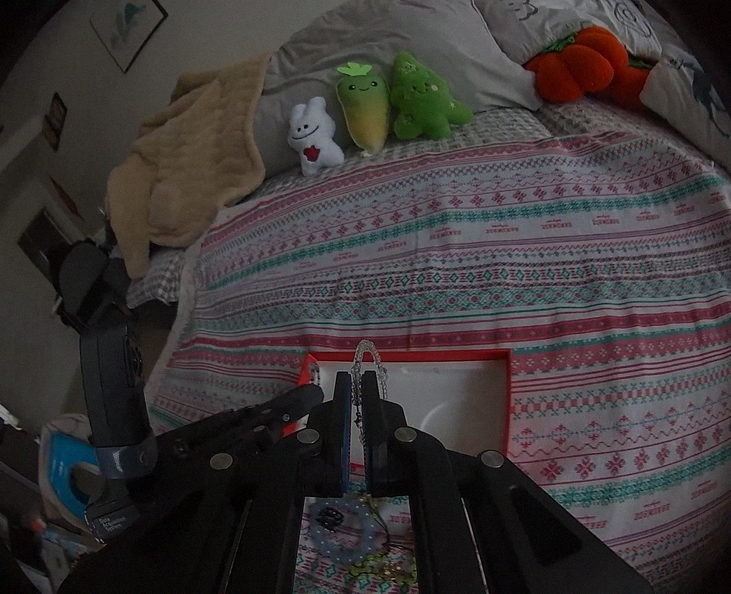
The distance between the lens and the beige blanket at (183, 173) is 74.8 centimetres.
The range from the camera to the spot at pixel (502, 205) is 30.3 centimetres.
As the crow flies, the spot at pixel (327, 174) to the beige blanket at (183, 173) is 60.1 centimetres.
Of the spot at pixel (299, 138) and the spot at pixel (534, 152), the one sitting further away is the spot at pixel (299, 138).
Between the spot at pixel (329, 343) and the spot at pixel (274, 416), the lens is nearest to the spot at pixel (274, 416).
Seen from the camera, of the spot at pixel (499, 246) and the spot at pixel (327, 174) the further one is the spot at pixel (327, 174).
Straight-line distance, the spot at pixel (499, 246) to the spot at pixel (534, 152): 17.6 centimetres.
